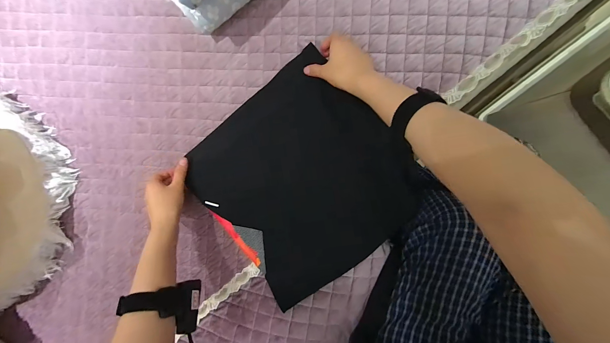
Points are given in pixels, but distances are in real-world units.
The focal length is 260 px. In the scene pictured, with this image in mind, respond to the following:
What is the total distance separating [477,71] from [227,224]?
0.47 metres

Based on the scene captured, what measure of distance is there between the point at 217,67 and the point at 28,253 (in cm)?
45.8

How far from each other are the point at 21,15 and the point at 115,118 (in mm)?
242

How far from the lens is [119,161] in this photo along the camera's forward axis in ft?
1.59

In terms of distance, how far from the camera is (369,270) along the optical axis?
43.1 cm

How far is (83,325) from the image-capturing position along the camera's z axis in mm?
482

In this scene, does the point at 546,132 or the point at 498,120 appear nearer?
the point at 546,132

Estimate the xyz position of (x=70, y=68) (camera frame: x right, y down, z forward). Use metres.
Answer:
(-0.428, -0.189, 0.473)

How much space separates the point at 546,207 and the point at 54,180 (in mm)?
658

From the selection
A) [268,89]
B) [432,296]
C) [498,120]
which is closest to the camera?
[432,296]

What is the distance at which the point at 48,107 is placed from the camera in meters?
0.48

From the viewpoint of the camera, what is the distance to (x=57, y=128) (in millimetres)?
481

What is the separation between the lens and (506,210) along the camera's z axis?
0.19 metres

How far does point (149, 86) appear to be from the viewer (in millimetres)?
467

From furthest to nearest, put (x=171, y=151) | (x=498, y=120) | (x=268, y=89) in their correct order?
(x=498, y=120) > (x=171, y=151) > (x=268, y=89)

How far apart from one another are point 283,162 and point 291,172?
0.02 meters

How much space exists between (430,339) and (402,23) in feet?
1.55

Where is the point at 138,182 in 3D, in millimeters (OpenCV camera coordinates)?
(-313, 20, 487)

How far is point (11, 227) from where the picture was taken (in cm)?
42.7

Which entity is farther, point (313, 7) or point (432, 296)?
point (313, 7)

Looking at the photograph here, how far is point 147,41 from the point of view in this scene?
46.2cm

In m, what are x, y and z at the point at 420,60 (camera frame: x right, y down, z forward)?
(0.183, -0.175, 0.408)
